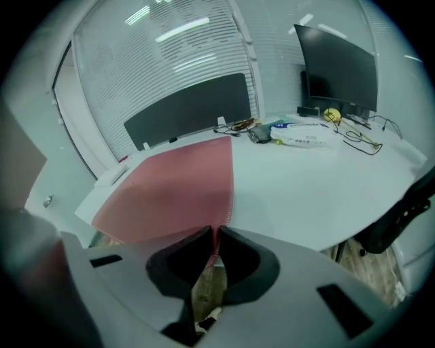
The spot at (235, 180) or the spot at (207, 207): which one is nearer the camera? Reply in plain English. Of the spot at (235, 180) and the spot at (207, 207), the shallower in depth is the spot at (207, 207).
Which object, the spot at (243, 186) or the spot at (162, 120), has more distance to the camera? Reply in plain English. Of the spot at (243, 186) and the spot at (162, 120), the camera is farther from the spot at (162, 120).
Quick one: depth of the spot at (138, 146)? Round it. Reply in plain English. The spot at (138, 146) sits 62 centimeters from the camera.
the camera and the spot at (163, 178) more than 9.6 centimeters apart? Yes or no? yes
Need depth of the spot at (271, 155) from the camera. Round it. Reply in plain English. Along the camera's viewing axis, the spot at (271, 155) is 21 centimeters out.
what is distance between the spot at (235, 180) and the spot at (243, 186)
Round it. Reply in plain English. The direct distance between the spot at (235, 180) and the spot at (243, 186) works out to 2 centimeters.
